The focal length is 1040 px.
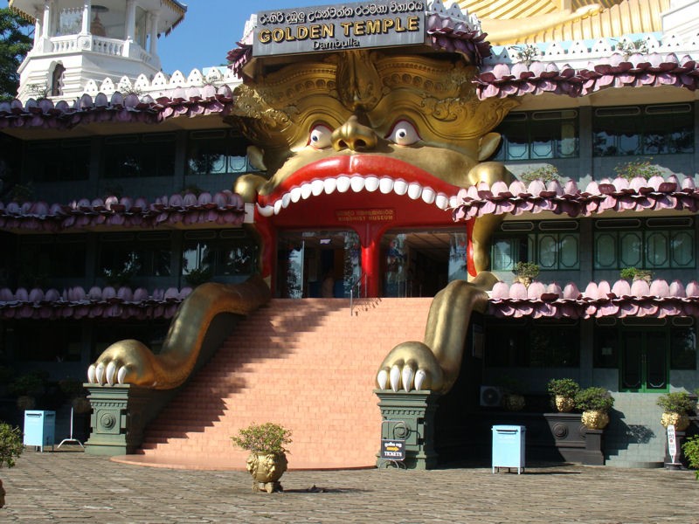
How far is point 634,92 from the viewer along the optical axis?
2798 centimetres

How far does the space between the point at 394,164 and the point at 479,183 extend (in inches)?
94.5

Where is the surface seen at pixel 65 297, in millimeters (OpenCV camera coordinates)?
(-8445, 1054, 30984)

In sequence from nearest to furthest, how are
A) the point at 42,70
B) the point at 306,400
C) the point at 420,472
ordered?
the point at 420,472 → the point at 306,400 → the point at 42,70

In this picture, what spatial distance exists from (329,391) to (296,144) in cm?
911

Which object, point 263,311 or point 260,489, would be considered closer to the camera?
point 260,489

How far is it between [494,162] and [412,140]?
2.44 meters

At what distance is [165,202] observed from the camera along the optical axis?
30359 mm

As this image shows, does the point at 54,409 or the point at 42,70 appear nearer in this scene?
the point at 54,409

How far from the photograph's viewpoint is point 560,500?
1585 centimetres

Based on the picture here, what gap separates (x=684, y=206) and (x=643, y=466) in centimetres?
664

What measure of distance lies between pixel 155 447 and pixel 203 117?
38.9ft

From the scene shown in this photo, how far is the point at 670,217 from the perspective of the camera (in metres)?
28.2

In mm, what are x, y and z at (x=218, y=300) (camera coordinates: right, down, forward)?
(-3432, 1021, 27328)

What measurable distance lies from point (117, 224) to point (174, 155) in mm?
3356

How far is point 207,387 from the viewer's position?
25.7 metres

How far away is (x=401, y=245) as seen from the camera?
31656 millimetres

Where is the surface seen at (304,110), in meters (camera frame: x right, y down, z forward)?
(-1.31, -4.43, 30.39)

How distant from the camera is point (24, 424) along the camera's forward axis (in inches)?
969

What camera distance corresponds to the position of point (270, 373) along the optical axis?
25.9 meters

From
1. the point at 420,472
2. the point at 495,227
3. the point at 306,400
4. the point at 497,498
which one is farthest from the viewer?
the point at 495,227

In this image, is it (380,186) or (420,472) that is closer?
(420,472)

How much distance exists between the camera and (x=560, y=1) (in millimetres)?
36344
